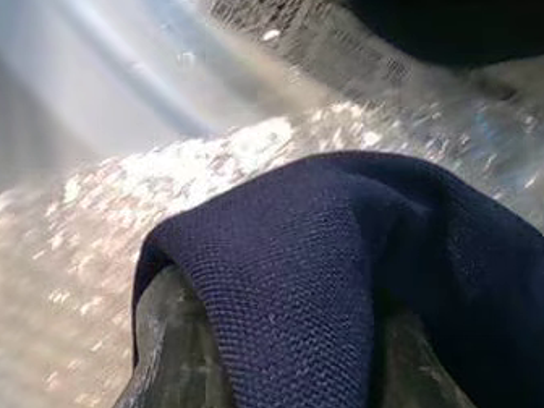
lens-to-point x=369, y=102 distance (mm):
179
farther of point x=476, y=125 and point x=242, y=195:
point x=476, y=125
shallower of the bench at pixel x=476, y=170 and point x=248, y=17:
Not in the image
